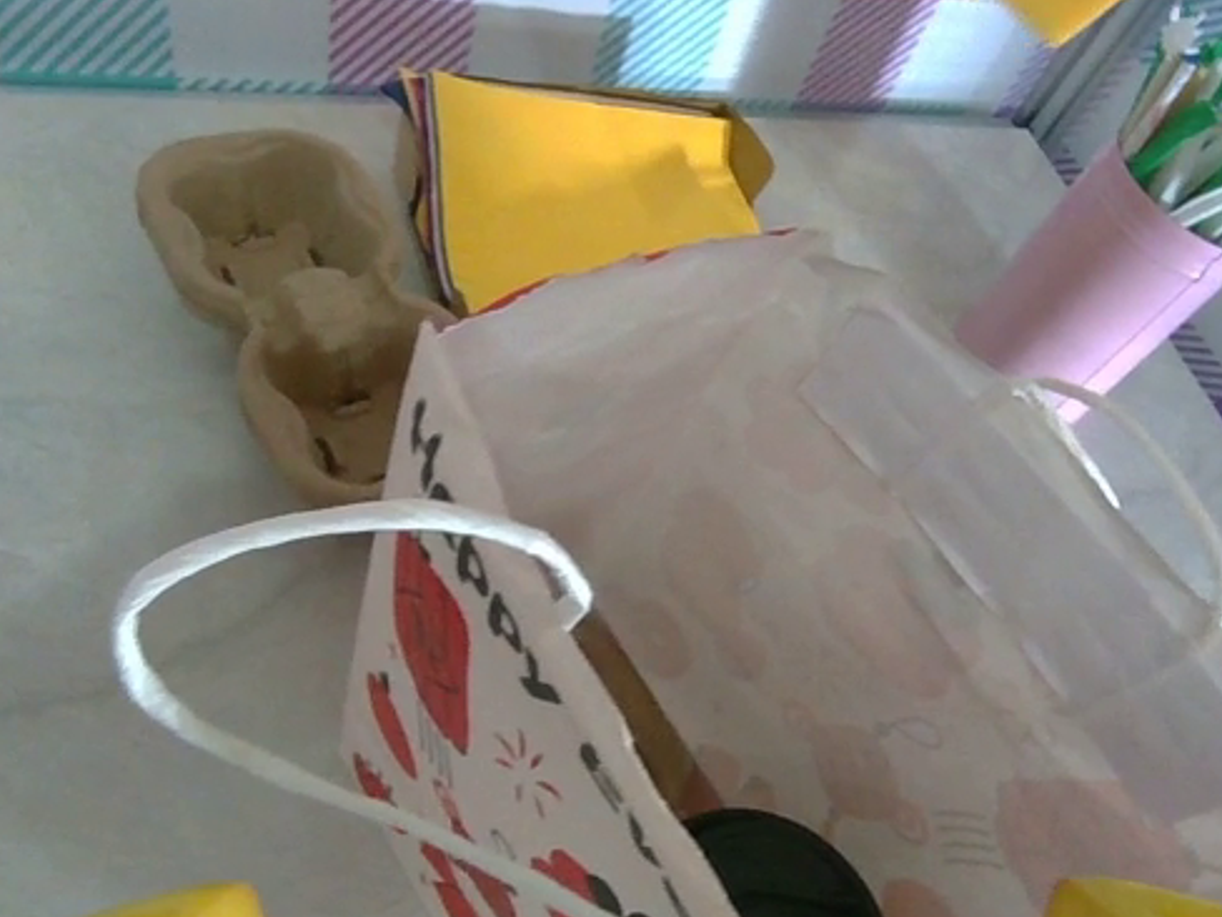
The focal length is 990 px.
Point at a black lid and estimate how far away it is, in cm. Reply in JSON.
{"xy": [812, 915], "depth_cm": 30.1}
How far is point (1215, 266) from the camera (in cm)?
52.4
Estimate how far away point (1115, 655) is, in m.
0.243
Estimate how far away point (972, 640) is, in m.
0.275
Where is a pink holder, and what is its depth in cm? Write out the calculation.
Pixel: (1105, 281)
Edges: (1034, 234), (1163, 342)
Size in pixels = √((1163 − 1034)² + (342 − 234)²) = 168 px
True size ≈ 9.9 cm
Depth = focal length × true size ÷ size in pixels = 990 × 9.9 ÷ 168 = 58.3 cm
